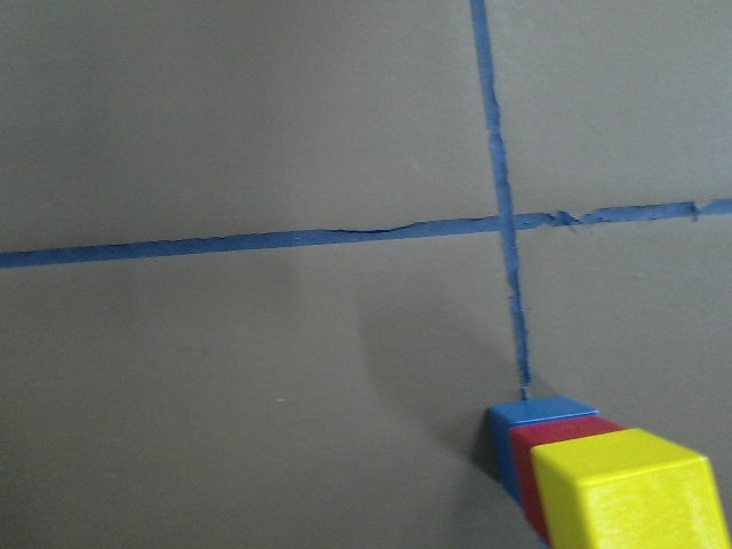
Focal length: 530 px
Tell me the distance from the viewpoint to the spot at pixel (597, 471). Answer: Approximately 0.21 m.
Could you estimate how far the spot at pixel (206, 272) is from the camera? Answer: Approximately 0.33 m.
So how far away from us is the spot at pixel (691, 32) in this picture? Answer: It's about 0.36 m away.
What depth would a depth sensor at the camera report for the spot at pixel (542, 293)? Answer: 0.34 m or so.
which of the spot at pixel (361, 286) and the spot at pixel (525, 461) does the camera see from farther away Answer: The spot at pixel (361, 286) is further away.
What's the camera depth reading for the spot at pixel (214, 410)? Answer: I'd estimate 0.33 m.
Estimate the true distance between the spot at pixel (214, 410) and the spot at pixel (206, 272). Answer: approx 0.09 m
